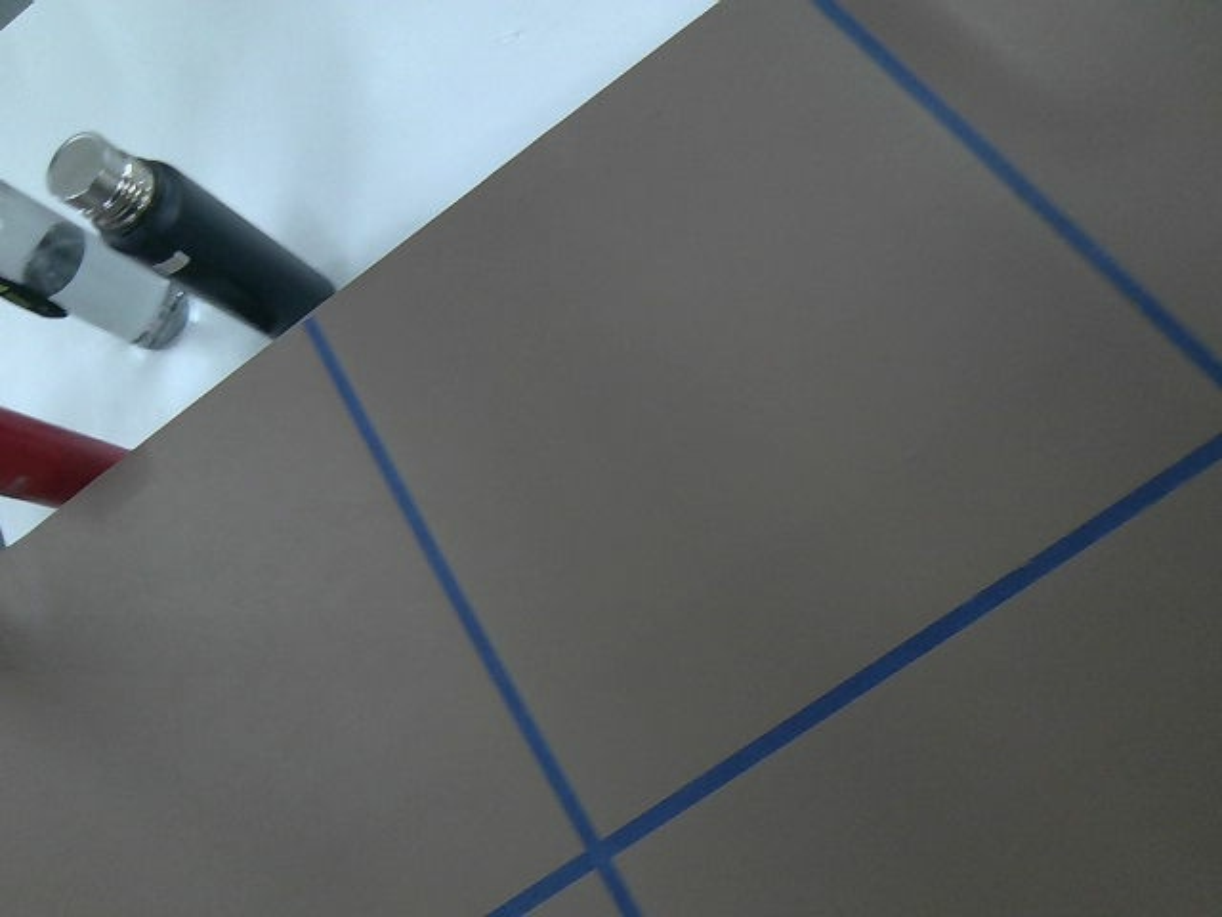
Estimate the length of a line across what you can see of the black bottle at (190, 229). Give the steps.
Actual size ≈ 6.1 cm
Endpoints: (165, 274), (209, 196)
Apparent size = √((209 - 165)² + (274 - 196)²) = 90 px
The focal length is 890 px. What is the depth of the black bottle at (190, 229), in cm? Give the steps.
Distance = focal length · actual size / apparent size = 890 · 6.1 / 90 = 60.3 cm
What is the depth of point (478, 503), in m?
0.543
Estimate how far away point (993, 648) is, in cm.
43.5
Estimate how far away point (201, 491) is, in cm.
61.0
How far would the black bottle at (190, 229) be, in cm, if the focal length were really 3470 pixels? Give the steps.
Distance = focal length · actual size / apparent size = 3470 · 6.1 / 90 = 235.2 cm
